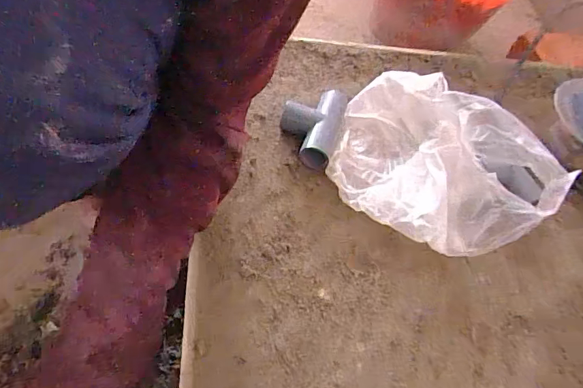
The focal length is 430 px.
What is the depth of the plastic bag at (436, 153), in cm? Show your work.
Endpoints: (348, 104), (554, 214)
Physical size ≈ 20.9 cm
Size in pixels = √((554 − 348)² + (214 − 104)²) = 234 px
Distance = focal length × physical size / size in pixels = 430 × 20.9 / 234 = 38.4 cm
